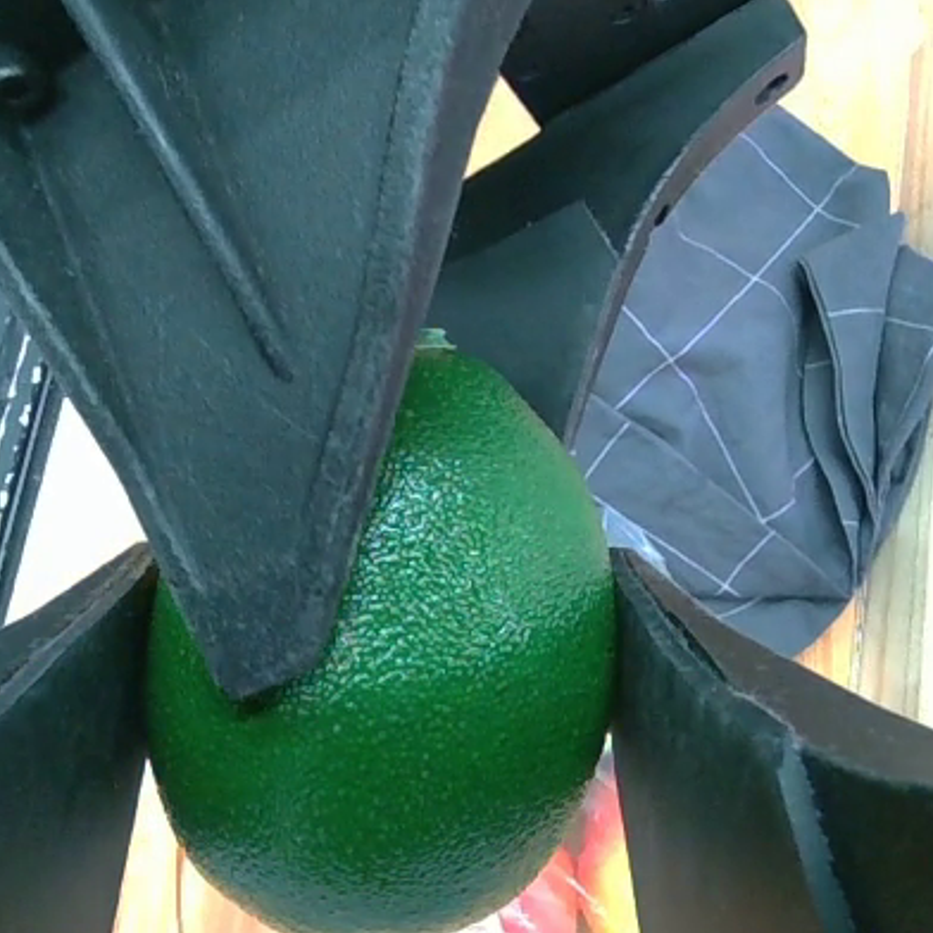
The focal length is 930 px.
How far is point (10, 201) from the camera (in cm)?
9.9
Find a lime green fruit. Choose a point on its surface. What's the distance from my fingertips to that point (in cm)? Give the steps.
Where the fingertips would meet: at (386, 573), depth ~ 14.9 cm
Lime green fruit: at (389, 800), depth ~ 10.6 cm
Ahead = object depth - fingertip depth = 10.6 - 14.9 = -4.3 cm
Right of the fingertips ~ 0.2 cm
Down from the fingertips ~ 2.1 cm
Straight-line distance = sqrt(ahead**2 + right**2 + down**2) = sqrt((-4.3)**2 + 0.2**2 + 2.1**2) = 4.8 cm
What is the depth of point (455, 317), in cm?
17.8
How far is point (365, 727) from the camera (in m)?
0.105
